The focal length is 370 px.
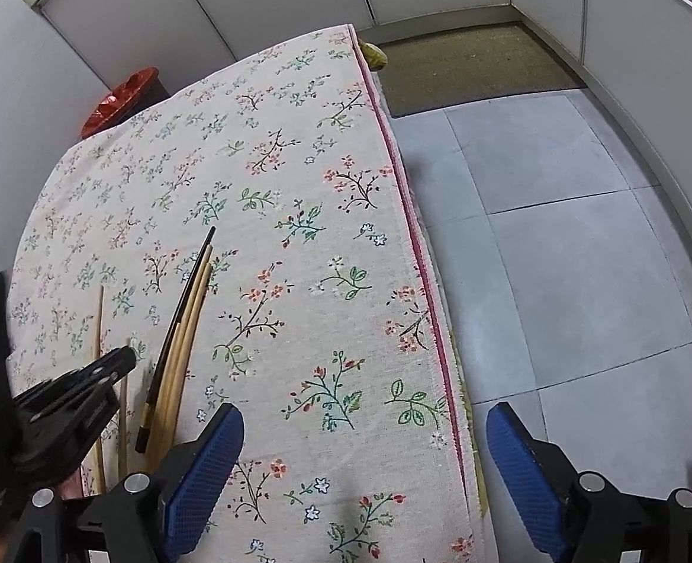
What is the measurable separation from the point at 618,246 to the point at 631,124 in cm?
25.3

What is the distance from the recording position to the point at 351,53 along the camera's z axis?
1.198 feet

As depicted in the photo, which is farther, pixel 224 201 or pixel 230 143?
pixel 230 143

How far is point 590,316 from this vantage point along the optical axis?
447 mm

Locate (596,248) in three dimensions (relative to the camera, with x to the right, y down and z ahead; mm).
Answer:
(398, -63, 484)

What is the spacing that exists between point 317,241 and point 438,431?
0.149m

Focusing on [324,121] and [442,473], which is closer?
[442,473]

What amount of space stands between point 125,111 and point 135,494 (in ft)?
2.980

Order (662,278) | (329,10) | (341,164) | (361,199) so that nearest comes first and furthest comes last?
1. (361,199)
2. (341,164)
3. (662,278)
4. (329,10)

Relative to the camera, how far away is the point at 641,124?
442 millimetres

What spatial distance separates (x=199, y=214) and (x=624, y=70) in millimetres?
703

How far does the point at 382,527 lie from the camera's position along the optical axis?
0.156 metres

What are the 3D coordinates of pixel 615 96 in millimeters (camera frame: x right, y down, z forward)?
(503, -373, 489)

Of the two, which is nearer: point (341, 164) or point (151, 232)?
point (341, 164)

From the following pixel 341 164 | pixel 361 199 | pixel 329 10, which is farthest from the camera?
pixel 329 10

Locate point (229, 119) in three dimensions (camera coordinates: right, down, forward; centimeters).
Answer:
(-13.4, -18.7, 37.5)

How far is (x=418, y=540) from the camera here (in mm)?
147

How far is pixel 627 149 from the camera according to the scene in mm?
536

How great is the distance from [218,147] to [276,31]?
0.723 m

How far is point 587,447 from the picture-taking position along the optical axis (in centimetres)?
37.4

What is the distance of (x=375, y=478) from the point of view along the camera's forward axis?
17.0 cm

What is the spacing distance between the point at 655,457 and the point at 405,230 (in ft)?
1.583

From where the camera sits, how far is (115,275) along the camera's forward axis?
0.334 m
